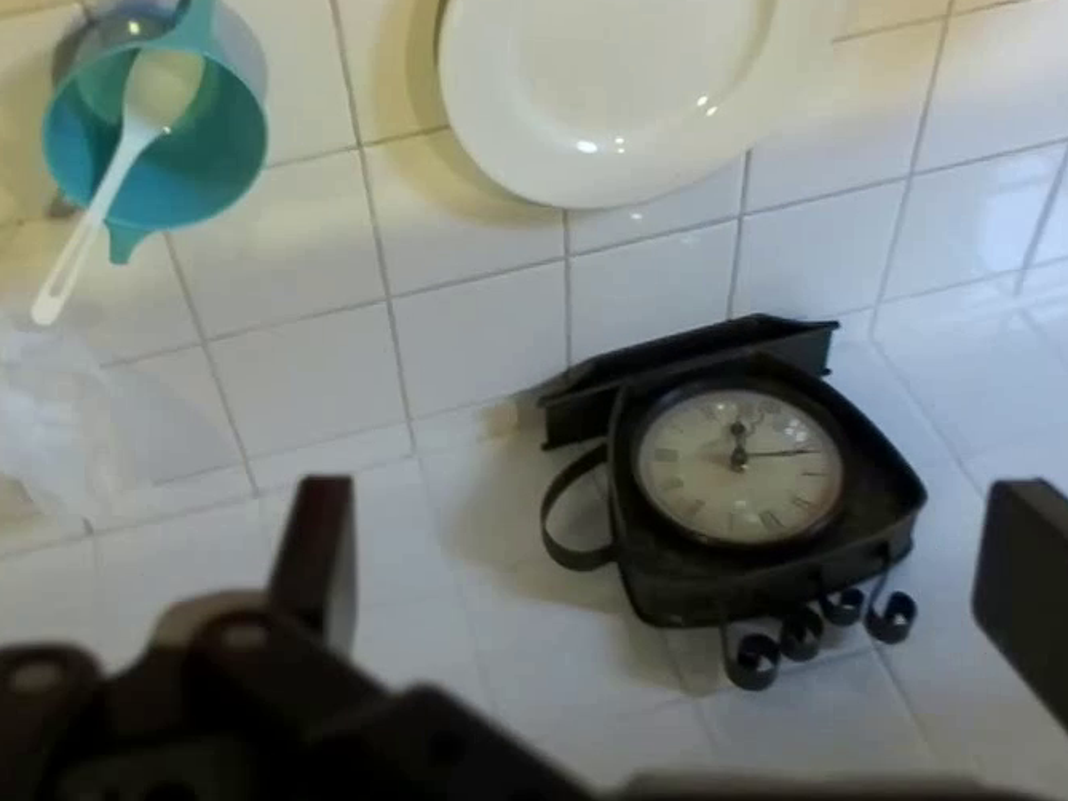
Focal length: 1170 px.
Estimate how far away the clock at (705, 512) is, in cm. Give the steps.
True size ≈ 21.0 cm
Opposite edges: (558, 561), (896, 450)
Size in pixels = √((896 − 558)² + (561 − 450)²) = 356 px
Depth = focal length × true size / size in pixels = 1170 × 21.0 / 356 = 69.0 cm
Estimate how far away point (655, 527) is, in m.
0.67
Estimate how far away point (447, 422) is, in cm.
77.5
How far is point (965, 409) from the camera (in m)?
0.77
